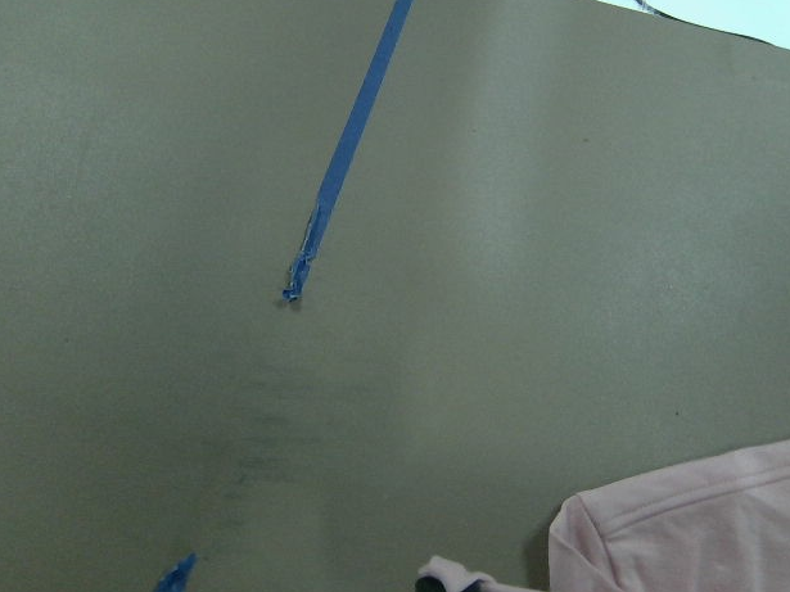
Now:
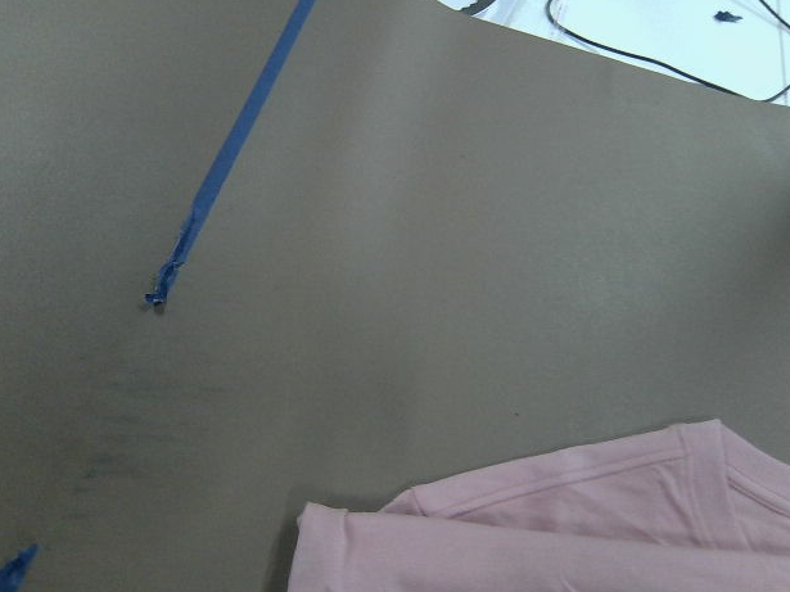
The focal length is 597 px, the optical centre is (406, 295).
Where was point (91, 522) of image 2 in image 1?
[248, 529]
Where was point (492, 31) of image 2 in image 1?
[600, 9]
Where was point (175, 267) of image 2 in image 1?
[307, 262]
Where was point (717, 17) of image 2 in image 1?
out of view
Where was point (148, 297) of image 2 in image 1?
[285, 293]
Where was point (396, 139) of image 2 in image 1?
[517, 124]
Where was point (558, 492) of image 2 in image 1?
[731, 495]
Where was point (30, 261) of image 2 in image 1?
[161, 259]
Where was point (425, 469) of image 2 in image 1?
[587, 471]
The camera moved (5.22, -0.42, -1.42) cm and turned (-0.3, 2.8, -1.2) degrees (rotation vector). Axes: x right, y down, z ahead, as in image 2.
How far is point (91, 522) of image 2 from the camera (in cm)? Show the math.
In image 1: (248, 529)
Lens distortion: small
With the camera's turn undone = (248, 529) rotated by (0.3, -2.8, 1.2) degrees = (212, 525)
Parallax in x = 212 − 91 = 121 px
Pixels from centre = 212 − 406 = -194 px
Depth = (focal length × move right − pixels from centre × move ahead) ÷ parallax = (597 × 5.22 − (-194) × (-1.42)) ÷ 121 = (3116.34 − 275.48) ÷ 121 = 2840.86 ÷ 121 = 23.5 cm
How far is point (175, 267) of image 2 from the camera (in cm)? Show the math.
In image 1: (307, 262)
Lens distortion: small
With the camera's turn undone = (307, 262) rotated by (0.3, -2.8, 1.2) degrees = (277, 256)
Parallax in x = 277 − 175 = 102 px
Pixels from centre = 277 − 406 = -129 px
Depth = (focal length × move right − pixels from centre × move ahead) ÷ parallax = (597 × 5.22 − (-129) × (-1.42)) ÷ 102 = (3116.34 − 183.18) ÷ 102 = 2933.16 ÷ 102 = 28.8 cm
